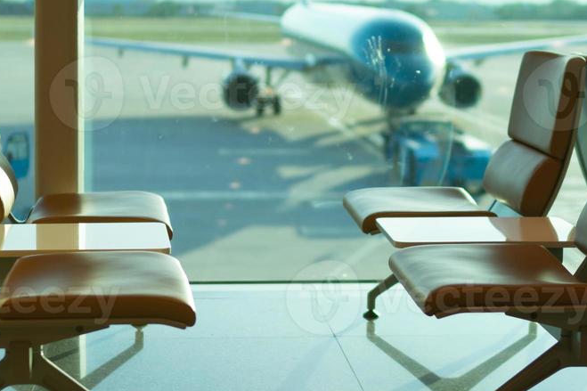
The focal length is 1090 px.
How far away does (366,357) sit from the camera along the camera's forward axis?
352 centimetres

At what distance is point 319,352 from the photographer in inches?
141

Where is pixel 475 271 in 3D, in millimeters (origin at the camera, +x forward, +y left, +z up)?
(2830, -473, -197)

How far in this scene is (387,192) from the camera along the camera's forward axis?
13.5 ft

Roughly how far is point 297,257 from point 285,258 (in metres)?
0.06

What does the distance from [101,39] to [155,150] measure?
52 cm

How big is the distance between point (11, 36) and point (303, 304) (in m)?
1.63

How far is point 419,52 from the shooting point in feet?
14.2

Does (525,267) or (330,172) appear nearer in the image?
(525,267)

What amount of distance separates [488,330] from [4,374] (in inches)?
70.4

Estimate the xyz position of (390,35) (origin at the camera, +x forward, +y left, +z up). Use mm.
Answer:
(4239, -381, 629)

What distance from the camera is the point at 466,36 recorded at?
4.68m

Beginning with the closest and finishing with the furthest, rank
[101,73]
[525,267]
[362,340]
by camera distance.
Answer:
1. [525,267]
2. [362,340]
3. [101,73]

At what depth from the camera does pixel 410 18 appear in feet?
15.0

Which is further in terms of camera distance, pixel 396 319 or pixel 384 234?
pixel 396 319

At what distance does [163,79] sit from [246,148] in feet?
1.51

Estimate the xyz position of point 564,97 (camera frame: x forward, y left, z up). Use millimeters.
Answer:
(3468, -877, 316)

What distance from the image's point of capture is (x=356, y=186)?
15.6 ft

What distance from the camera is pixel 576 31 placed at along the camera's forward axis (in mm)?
4782

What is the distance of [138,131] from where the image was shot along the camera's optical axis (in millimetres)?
4625

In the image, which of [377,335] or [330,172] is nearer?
[377,335]

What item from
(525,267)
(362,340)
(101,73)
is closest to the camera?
(525,267)

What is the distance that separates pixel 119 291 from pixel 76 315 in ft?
0.38
